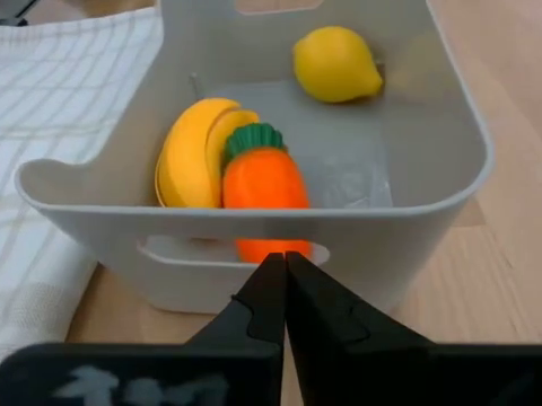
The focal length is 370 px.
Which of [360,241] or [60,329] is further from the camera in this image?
[60,329]

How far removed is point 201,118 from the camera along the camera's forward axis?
0.633ft

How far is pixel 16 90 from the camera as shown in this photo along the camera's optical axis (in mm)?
267

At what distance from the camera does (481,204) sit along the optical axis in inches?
6.94

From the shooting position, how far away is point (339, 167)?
20.1cm

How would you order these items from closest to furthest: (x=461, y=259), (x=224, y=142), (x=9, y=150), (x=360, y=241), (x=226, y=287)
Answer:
(x=360, y=241), (x=226, y=287), (x=461, y=259), (x=224, y=142), (x=9, y=150)

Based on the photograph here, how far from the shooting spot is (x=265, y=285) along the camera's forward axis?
0.258 ft

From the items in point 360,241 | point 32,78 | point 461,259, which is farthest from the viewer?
point 32,78

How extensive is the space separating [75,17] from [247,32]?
0.876 feet

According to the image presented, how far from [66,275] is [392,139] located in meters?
0.17

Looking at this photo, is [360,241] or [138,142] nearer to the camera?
[360,241]

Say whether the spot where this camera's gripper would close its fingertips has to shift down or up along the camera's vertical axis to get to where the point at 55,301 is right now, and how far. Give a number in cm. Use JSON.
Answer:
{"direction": "down", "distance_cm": 2.3}

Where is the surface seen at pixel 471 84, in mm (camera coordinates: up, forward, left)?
(75, 238, -126)

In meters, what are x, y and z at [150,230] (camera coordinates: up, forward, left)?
(-0.008, 0.104, 0.035)

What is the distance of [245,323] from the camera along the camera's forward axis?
2.44 inches

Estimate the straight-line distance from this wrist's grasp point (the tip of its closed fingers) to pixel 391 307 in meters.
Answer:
0.06

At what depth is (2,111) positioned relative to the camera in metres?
0.24

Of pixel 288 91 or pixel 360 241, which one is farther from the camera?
pixel 288 91

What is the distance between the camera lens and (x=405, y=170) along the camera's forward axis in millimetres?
172

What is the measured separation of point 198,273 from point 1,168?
0.523 ft

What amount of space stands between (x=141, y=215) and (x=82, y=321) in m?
0.09

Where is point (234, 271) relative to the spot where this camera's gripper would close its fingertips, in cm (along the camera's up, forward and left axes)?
(-0.3, 0.8, 1.5)

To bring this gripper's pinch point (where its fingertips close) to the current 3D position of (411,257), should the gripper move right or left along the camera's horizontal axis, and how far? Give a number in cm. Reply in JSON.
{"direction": "right", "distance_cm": 3.8}

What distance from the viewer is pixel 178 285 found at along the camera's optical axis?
0.13m

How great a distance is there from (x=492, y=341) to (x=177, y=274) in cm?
11.5

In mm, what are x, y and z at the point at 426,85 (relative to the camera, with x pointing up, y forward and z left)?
(50, 159, -66)

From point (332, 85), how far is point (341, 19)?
44 millimetres
